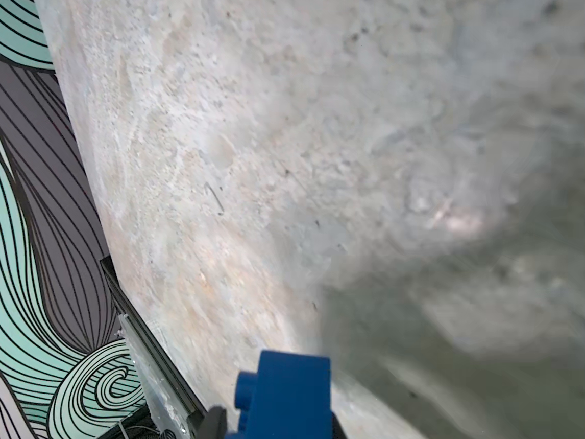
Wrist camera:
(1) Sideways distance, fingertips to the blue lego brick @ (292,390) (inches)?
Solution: right: 0.2
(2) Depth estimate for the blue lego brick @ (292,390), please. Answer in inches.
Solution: 3.2
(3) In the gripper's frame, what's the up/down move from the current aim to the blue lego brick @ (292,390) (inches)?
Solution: up: 0.7
